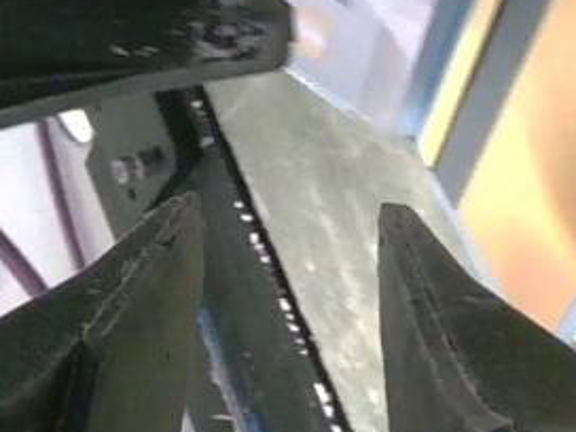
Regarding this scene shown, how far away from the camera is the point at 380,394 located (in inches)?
10.65

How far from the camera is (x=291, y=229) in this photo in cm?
28.8

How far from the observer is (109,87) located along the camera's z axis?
0.533 feet

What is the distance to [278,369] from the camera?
0.32 meters

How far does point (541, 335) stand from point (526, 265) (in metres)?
0.08

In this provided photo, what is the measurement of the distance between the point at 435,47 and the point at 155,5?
2.30 inches

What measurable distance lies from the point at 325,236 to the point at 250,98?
0.167 feet

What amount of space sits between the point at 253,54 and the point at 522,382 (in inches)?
4.02

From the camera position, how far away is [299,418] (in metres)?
0.32

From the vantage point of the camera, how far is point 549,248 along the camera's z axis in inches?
6.49

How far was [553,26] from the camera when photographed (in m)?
0.15

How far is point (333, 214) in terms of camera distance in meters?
0.26

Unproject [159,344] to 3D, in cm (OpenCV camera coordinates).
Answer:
(-1.5, 1.5, 11.1)

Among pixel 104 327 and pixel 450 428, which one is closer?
pixel 450 428

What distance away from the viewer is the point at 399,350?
10.4cm

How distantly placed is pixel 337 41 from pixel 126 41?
0.06 m

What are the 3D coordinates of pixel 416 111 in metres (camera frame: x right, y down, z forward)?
(0.028, -0.023, 0.198)

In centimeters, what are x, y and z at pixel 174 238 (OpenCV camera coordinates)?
(-1.5, 0.3, 12.4)

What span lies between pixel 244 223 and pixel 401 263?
0.20 metres
